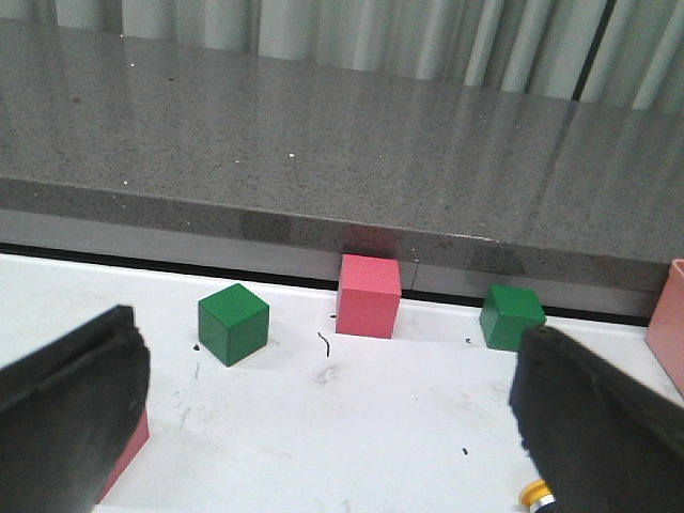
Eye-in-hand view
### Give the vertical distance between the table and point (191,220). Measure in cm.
About 7.0cm.

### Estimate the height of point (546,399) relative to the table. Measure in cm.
About 30.4cm.

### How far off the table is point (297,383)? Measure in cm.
About 0.0cm.

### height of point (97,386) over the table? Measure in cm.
About 30.5cm.

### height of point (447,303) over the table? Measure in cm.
About 0.0cm.

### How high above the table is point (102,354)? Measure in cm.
About 30.9cm.

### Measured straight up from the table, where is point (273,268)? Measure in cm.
About 1.7cm.

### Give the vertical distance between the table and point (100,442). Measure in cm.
About 29.5cm.

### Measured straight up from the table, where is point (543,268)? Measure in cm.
About 6.4cm.

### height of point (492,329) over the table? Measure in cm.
About 2.3cm.

